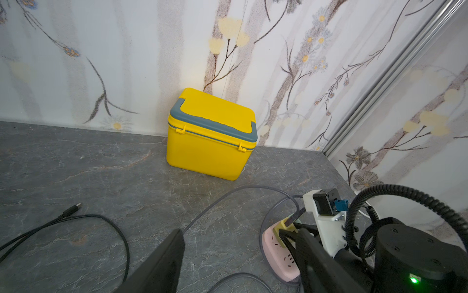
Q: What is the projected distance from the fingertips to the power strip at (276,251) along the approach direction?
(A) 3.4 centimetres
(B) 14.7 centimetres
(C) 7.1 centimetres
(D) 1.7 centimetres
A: B
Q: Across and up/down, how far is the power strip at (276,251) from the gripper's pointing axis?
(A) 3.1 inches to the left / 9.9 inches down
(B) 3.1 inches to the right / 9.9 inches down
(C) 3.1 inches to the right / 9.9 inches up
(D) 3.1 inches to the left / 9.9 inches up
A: B
